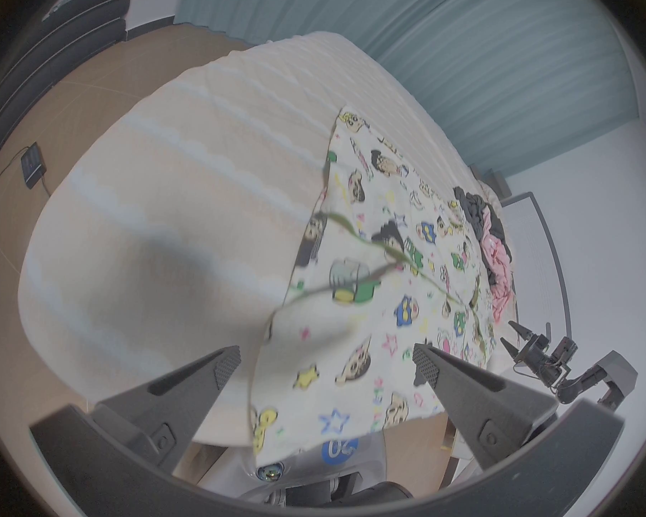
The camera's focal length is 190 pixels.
Looking at this photo, what's the depth of the spot at pixel x=231, y=187 (cm)?
Answer: About 13.6 cm
What's the range from the camera to the spot at pixel x=447, y=172 (cm)?
Answer: About 55.8 cm
I'd like to know which is nearer the camera: the spot at pixel x=483, y=169 or the spot at pixel x=249, y=347.
Answer: The spot at pixel x=249, y=347
At what distance from the camera does the spot at pixel x=286, y=301 appear (cm)?
Answer: About 13.6 cm
Give an estimate of the distance between the spot at pixel x=231, y=187 and the spot at pixel x=281, y=105. Use cm.
Answer: About 15.6 cm
How much farther into the scene does the spot at pixel x=281, y=105 lie than the spot at pixel x=206, y=149 (cm)?
Answer: About 6.6 cm
